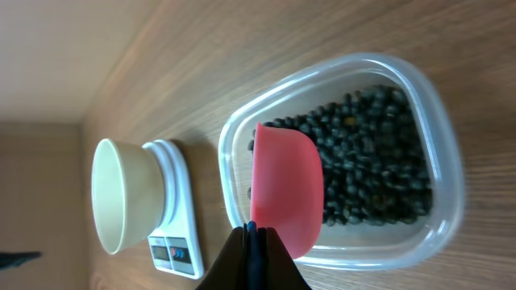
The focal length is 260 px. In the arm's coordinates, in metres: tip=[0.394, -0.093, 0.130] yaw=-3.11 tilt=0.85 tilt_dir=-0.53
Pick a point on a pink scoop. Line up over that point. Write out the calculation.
Pink scoop: pixel (287, 186)
Going straight down, the gripper lands at: (308, 219)
Gap right in the image ≈ -0.009 m
Gap up in the image ≈ 0.015 m
Image right, in the arm's axes = (cos(yaw), sin(yaw)) = (cos(-3.11), sin(-3.11)) = (-1.000, -0.032)
Image up, in the arm's axes = (-sin(yaw), cos(yaw)) = (0.032, -1.000)
Move = gap right * image right + gap up * image up = -0.009 * (-1.000, -0.032) + 0.015 * (0.032, -1.000) = (0.009, -0.015) m
Target = tip + move = (0.394, -0.093) + (0.009, -0.015) = (0.403, -0.108) m
Distance to move = sqrt(0.009^2 + (-0.015)^2) = 0.017 m
Already lined up (within 0.02 m)? 0.017 < 0.02, so yes
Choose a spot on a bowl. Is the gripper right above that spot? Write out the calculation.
Bowl: pixel (359, 246)
Going straight down, the gripper lands at: (308, 219)
Gap right in the image ≈ -0.021 m, after correcting for the viewing angle (in raw pixels, the point is right of the landing spot)
Gap up in the image ≈ -0.050 m
Image right, in the arm's axes = (cos(yaw), sin(yaw)) = (cos(-3.11), sin(-3.11)) = (-1.000, -0.032)
Image up, in the arm's axes = (-sin(yaw), cos(yaw)) = (0.032, -1.000)
Move = gap right * image right + gap up * image up = -0.021 * (-1.000, -0.032) + (-0.050) * (0.032, -1.000) = (0.019, 0.051) m
Target = tip + move = (0.394, -0.093) + (0.019, 0.051) = (0.413, -0.042) m
Distance to move = sqrt(0.019^2 + 0.051^2) = 0.054 m
Lined up (within 0.02 m)? 0.054 >= 0.02, so no
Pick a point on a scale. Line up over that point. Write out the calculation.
Scale: pixel (172, 238)
Going straight down, the gripper lands at: (308, 219)
Gap right in the image ≈ -0.308 m
Gap up in the image ≈ -0.118 m
Image right, in the arm's axes = (cos(yaw), sin(yaw)) = (cos(-3.11), sin(-3.11)) = (-1.000, -0.032)
Image up, in the arm's axes = (-sin(yaw), cos(yaw)) = (0.032, -1.000)
Move = gap right * image right + gap up * image up = -0.308 * (-1.000, -0.032) + (-0.118) * (0.032, -1.000) = (0.304, 0.128) m
Target = tip + move = (0.394, -0.093) + (0.304, 0.128) = (0.698, 0.035) m
Distance to move = sqrt(0.304^2 + 0.128^2) = 0.330 m
Already lined up (within 0.02 m)? 0.330 >= 0.02, so no
